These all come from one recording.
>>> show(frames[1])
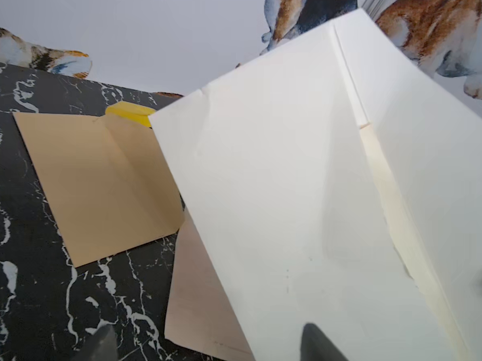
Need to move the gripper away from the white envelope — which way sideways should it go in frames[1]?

Left.

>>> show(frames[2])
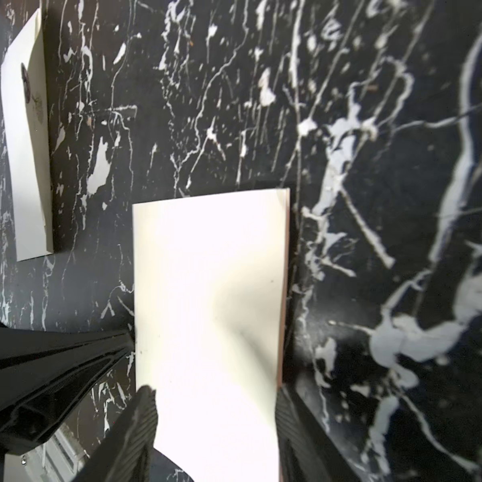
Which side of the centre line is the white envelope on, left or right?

Left.

